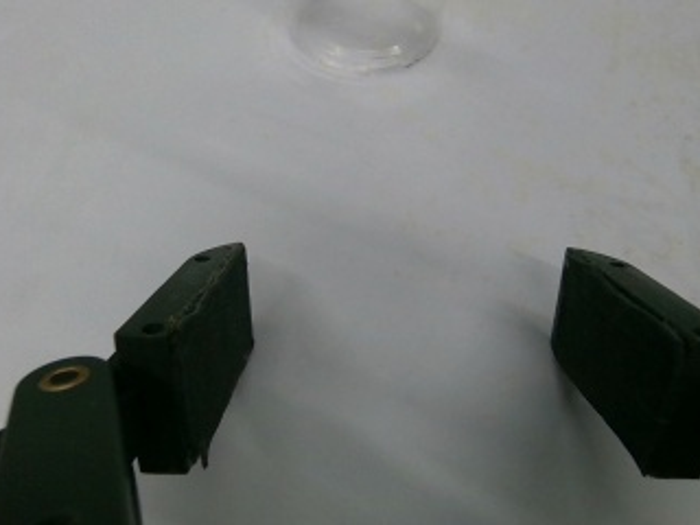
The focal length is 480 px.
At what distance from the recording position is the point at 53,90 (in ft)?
0.467

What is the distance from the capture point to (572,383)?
10.0cm

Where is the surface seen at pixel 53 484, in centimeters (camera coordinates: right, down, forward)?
(-2.7, 2.0, 4.4)

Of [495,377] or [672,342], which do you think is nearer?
[672,342]

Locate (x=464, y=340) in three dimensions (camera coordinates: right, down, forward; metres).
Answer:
(0.026, 0.017, 0.105)

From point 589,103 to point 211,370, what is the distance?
13.2 centimetres

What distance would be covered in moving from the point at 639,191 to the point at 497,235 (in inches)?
1.69

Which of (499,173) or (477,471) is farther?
(499,173)

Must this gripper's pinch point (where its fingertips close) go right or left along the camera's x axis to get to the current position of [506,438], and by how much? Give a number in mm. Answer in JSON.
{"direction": "right", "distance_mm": 19}

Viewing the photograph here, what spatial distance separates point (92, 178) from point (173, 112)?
2.9 cm

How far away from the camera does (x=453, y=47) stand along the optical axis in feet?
0.499

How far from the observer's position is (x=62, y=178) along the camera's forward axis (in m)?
0.127

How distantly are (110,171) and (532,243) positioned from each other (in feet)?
0.365

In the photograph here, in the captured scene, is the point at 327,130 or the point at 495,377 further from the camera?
the point at 327,130

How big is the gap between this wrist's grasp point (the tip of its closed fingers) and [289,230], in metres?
0.031

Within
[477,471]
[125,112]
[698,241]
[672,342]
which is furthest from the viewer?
[125,112]

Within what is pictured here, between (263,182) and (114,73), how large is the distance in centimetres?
6.4

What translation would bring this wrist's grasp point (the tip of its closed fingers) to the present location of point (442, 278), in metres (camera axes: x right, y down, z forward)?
(0.010, -0.003, 0.000)

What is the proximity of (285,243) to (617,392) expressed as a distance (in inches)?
3.03

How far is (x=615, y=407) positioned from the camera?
0.071 metres

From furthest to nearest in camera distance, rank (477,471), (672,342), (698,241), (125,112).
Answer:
(125,112) > (698,241) > (477,471) > (672,342)

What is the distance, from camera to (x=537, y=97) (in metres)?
0.141

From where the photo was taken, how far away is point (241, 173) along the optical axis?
0.127m

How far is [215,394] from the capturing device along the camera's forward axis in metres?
0.071

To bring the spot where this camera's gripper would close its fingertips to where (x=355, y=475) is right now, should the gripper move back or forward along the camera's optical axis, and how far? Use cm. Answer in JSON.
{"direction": "back", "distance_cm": 2.0}

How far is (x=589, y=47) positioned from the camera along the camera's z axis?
0.502 ft

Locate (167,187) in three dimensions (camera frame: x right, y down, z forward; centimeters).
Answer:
(-4.8, -2.0, 12.5)
